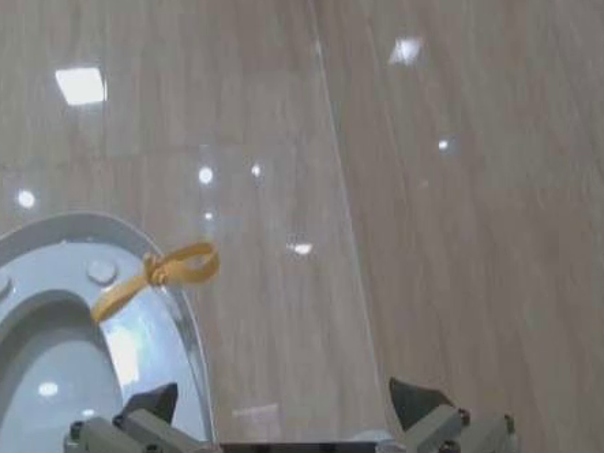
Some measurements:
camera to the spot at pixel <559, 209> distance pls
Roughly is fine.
322 mm.
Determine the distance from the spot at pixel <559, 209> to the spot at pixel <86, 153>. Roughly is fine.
751 mm.
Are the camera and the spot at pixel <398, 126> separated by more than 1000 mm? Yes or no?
No.
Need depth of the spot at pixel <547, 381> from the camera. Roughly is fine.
341 mm.
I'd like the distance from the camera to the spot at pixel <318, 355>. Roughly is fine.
720 mm.
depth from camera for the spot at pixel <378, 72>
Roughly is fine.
635 mm.
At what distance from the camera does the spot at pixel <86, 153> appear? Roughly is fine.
791 mm.
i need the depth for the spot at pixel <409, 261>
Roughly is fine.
572 mm.
